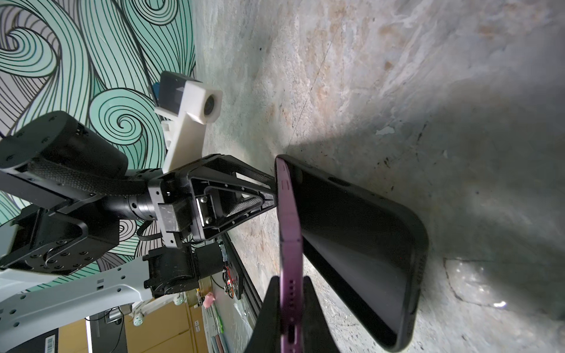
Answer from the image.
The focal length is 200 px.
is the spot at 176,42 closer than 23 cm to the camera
No.
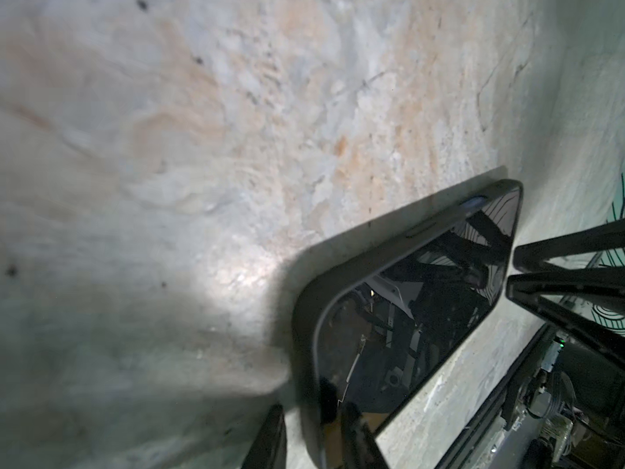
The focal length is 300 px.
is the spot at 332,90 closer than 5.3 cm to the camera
No.
